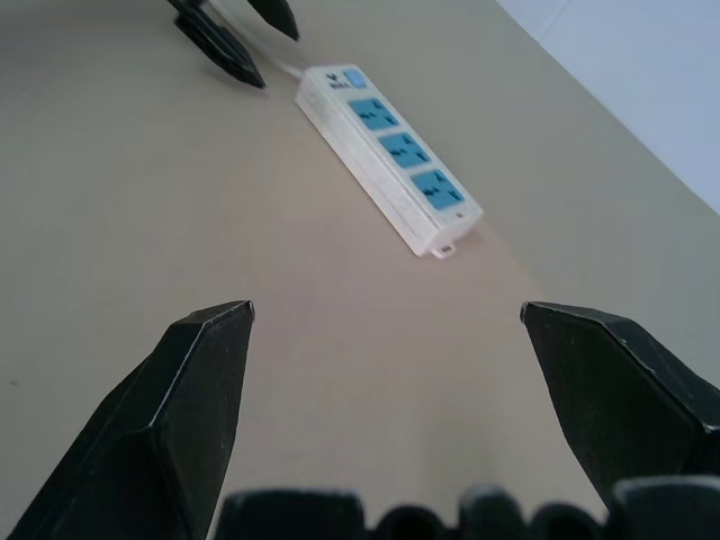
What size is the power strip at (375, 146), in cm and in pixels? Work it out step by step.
Physical size: about 17.6 cm
Endpoints: (310, 68), (455, 240)
Size in the image = sqrt((455 - 310)^2 + (240 - 68)^2) = 225 px
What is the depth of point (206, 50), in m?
0.33
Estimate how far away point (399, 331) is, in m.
0.29
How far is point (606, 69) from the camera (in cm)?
55.5
